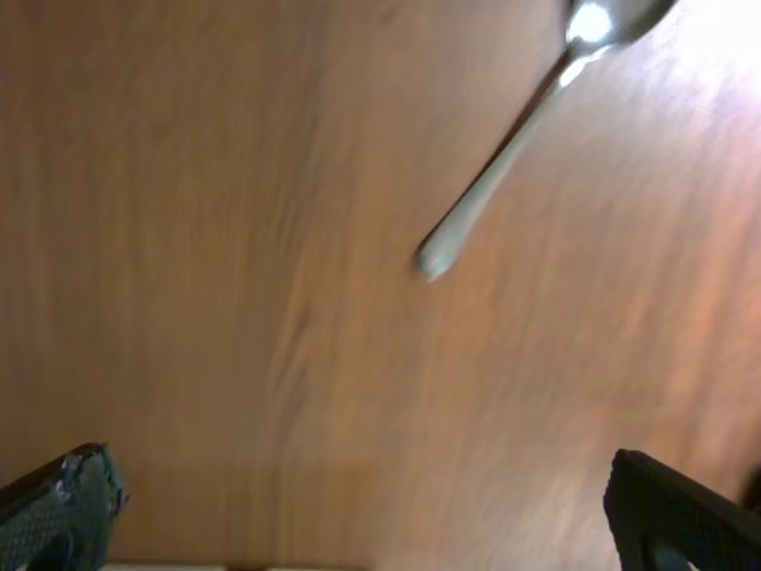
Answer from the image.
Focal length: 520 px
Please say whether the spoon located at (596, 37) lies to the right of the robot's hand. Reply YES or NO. YES
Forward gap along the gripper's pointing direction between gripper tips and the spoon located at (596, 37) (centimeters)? about 20.0 cm
